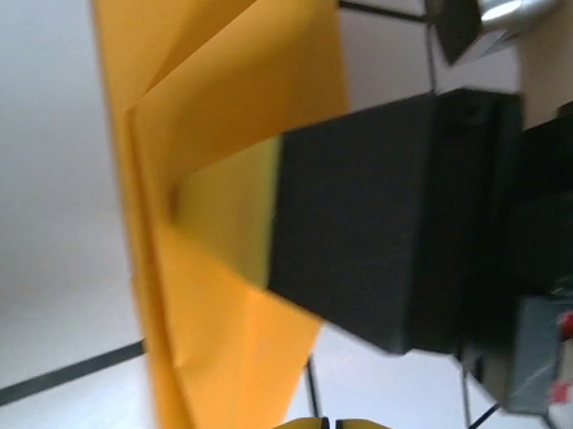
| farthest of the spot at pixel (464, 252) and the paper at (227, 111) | the paper at (227, 111) |
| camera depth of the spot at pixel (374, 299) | 11 cm |
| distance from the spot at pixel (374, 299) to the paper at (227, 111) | 8 cm |
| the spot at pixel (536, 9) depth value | 13 cm |
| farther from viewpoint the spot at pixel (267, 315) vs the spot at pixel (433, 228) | the spot at pixel (267, 315) |
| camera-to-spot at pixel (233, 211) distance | 12 cm |
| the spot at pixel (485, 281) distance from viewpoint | 11 cm |
